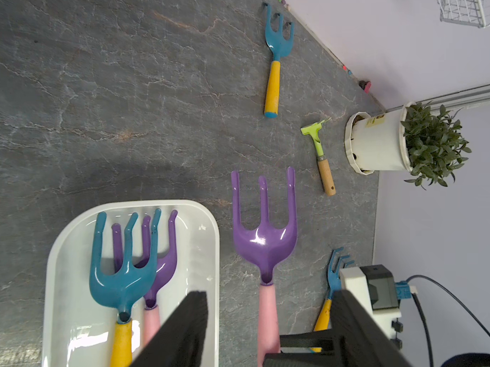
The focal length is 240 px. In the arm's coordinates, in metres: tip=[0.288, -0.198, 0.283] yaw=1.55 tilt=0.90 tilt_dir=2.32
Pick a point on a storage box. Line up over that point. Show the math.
Storage box: pixel (211, 238)
Spot straight below the gripper: (265, 303)
Gap right in the image: about 0.094 m, after correcting for the viewing angle (in raw pixels, the point is left of the landing spot)
Gap up in the image: about -0.012 m, after correcting for the viewing angle (in raw pixels, the point is above the landing spot)
Image right, in the arm's axes = (cos(yaw), sin(yaw)) = (cos(1.55), sin(1.55)) = (0.021, 1.000)
Image up, in the arm's axes = (-sin(yaw), cos(yaw)) = (-1.000, 0.021)
Move = gap right * image right + gap up * image up = 0.094 * (0.021, 1.000) + (-0.012) * (-1.000, 0.021) = (0.014, 0.094) m
Goal = tip + move = (0.288, -0.198) + (0.014, 0.094) = (0.302, -0.104) m
Length of the move = sqrt(0.014^2 + 0.094^2) = 0.095 m
Lined up before moving (within 0.02 m)? 0.095 >= 0.02, so no
